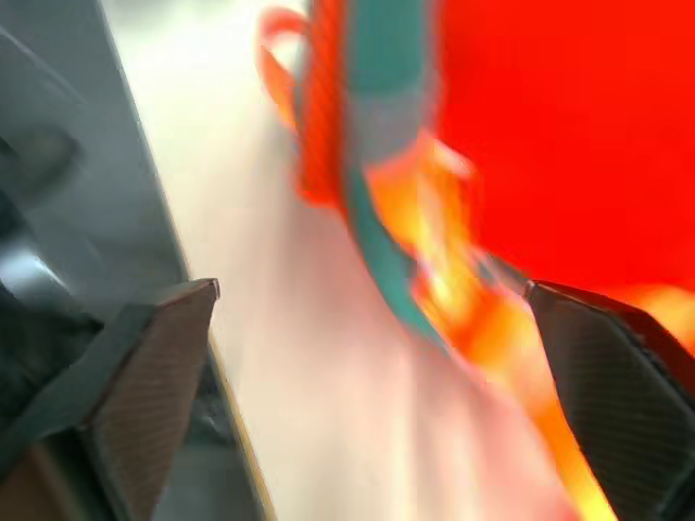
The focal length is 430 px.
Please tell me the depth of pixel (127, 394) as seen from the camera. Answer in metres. 0.060 metres
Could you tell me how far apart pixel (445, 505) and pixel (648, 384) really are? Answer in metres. 0.135 metres
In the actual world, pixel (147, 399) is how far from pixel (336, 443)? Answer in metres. 0.137 metres
